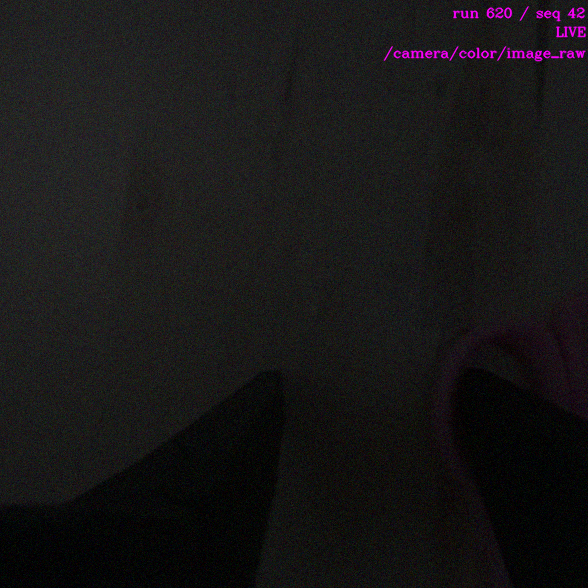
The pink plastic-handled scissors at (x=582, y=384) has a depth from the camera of 106 mm.
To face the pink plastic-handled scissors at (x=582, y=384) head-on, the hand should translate 42 mm right and 3 mm up.
